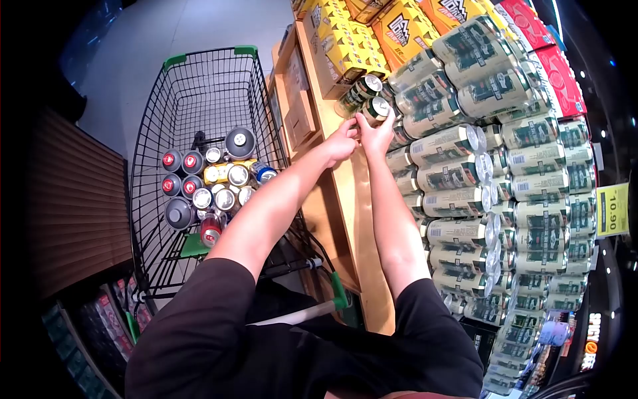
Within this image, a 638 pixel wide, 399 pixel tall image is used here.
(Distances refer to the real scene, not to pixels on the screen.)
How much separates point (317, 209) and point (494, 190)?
0.727 metres

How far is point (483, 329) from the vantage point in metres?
0.457

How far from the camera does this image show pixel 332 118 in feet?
1.855

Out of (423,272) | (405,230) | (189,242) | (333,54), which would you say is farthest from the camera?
(189,242)

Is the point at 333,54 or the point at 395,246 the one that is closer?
the point at 395,246

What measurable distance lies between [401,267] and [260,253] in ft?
0.740

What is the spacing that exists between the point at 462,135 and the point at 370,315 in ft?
1.904

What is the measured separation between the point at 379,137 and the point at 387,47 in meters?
0.303

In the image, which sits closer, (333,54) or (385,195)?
(385,195)

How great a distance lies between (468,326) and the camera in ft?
1.665

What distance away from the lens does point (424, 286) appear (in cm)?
27.3

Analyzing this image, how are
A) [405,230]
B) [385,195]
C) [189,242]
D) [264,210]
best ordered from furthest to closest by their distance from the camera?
[189,242] > [385,195] > [405,230] > [264,210]

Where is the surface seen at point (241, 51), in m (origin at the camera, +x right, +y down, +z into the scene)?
(-0.333, -0.554, 0.514)

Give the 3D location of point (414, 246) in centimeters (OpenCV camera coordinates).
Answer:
(13.9, 7.0, 33.0)

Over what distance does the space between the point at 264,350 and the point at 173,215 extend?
1.749ft

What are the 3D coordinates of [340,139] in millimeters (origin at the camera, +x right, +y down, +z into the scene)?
(11, -136, 403)

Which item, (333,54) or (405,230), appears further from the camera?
(333,54)

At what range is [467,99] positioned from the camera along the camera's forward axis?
0.295 metres

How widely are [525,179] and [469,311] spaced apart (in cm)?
44.7

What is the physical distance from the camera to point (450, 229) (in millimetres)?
411

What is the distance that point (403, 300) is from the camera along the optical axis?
0.278 meters

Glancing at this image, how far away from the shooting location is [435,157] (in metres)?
0.410

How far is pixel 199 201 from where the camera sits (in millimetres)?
461
